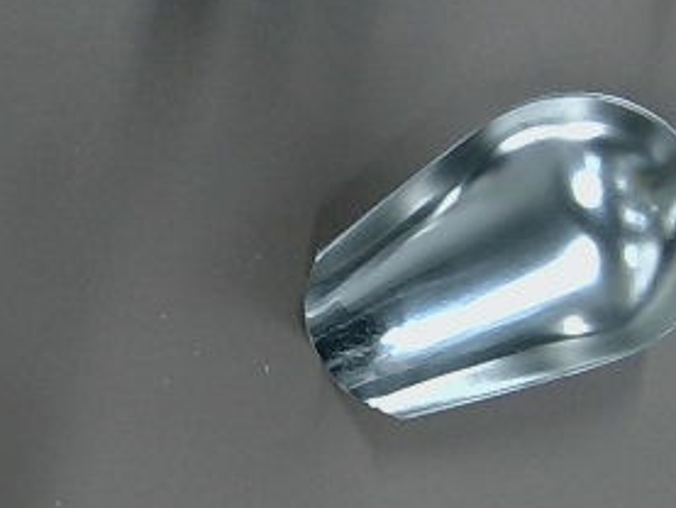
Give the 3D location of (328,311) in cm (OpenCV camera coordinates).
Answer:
(-0.4, 2.1, 42.6)

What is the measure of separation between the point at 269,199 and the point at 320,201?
2.0 cm

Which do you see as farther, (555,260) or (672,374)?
(672,374)

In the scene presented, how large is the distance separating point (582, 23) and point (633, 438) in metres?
0.17

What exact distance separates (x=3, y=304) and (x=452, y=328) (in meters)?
0.17

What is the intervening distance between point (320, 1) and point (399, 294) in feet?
0.41

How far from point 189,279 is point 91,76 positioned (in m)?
0.09

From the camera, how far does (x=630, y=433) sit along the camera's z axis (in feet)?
1.49

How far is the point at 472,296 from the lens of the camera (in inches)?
16.72

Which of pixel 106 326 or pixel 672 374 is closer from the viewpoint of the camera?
pixel 106 326

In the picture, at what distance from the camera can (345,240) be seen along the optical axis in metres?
0.42

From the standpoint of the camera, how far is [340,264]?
0.42m

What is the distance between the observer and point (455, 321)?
0.42 metres

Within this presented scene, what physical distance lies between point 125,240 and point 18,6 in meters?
0.10

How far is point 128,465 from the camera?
415mm

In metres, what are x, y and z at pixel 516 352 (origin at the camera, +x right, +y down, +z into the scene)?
(0.064, 0.036, 0.424)

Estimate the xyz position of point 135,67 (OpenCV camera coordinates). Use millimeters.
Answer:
(-79, -74, 438)

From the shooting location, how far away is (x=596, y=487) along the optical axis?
0.45m

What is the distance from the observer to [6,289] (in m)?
0.42

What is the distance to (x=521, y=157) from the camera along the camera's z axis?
1.399 feet
